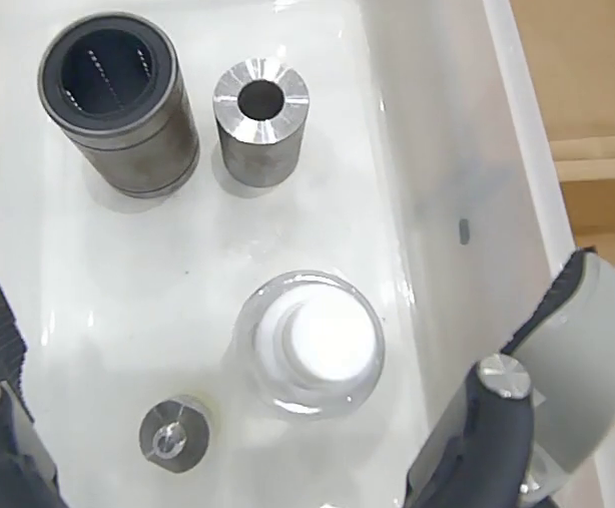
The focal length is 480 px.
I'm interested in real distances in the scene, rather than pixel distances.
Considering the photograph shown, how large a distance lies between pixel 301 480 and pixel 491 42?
0.604ft

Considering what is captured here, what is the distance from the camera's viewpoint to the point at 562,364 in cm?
9.1

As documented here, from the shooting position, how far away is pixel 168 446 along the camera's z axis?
0.529 feet

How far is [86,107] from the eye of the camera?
18.8cm

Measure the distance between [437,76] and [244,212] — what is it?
0.10 meters

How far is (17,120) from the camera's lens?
0.23 metres

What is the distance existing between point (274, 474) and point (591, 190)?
0.17 metres

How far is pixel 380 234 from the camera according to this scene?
0.23 metres

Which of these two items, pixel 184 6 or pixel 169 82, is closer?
pixel 169 82

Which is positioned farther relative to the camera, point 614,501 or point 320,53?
point 320,53

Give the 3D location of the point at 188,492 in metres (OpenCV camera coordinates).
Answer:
(-0.052, 0.103, 0.204)

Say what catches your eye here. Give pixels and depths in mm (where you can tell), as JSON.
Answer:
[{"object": "clear-and-white round cap", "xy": [311, 352]}, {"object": "bore", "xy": [259, 110], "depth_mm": 196}, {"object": "clear plastic bin", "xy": [498, 56]}, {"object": "dark cylindrical bushing", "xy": [117, 100]}]

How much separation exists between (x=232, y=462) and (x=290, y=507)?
3.1cm

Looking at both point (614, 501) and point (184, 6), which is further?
point (184, 6)

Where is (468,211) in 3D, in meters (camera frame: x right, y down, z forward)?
(0.056, -0.015, 0.175)

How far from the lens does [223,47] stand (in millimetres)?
246

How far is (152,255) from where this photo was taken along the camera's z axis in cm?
22.2

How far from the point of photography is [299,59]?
248mm
